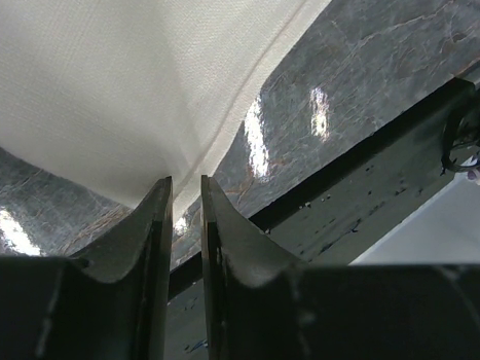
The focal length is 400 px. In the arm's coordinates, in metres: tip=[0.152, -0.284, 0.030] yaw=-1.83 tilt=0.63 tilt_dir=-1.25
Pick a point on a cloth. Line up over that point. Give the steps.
Cloth: pixel (98, 32)
Going straight down, the gripper lands at: (153, 154)
Error right in the image ≈ -0.018 m
Error up in the image ≈ 0.055 m
Image right, in the arm's axes = (cos(yaw), sin(yaw)) = (cos(-1.83), sin(-1.83)) = (-0.256, -0.967)
Image up, in the arm's axes = (-sin(yaw), cos(yaw)) = (0.967, -0.256)
Move = error right * image right + error up * image up = -0.018 * (-0.256, -0.967) + 0.055 * (0.967, -0.256) = (0.058, 0.003) m
Goal = tip + move = (0.152, -0.284) + (0.058, 0.003) = (0.210, -0.281) m
Distance to move = sqrt(0.058^2 + 0.003^2) = 0.058 m
Lined up before moving (within 0.02 m)? 0.058 >= 0.02, so no
